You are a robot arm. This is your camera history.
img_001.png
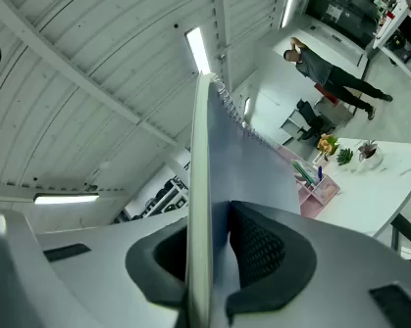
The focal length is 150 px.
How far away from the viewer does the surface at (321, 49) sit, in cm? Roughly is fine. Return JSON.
{"result_cm": 237}

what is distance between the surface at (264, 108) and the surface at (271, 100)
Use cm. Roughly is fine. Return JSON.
{"result_cm": 61}

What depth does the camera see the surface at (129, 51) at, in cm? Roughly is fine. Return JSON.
{"result_cm": 135}

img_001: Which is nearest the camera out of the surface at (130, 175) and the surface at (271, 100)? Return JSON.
{"result": "surface at (130, 175)"}

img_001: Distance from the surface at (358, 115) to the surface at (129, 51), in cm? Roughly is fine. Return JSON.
{"result_cm": 389}

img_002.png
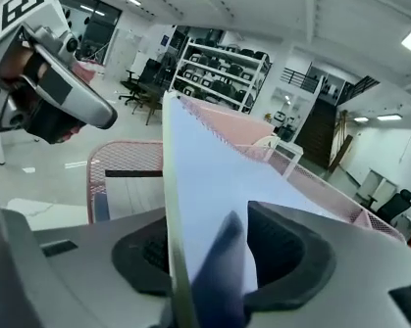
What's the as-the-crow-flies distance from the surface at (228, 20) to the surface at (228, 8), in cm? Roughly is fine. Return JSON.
{"result_cm": 39}

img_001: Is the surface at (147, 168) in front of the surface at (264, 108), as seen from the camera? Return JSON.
{"result": true}

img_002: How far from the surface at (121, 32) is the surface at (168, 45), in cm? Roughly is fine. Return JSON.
{"result_cm": 212}

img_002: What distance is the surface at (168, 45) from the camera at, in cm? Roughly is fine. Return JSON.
{"result_cm": 489}

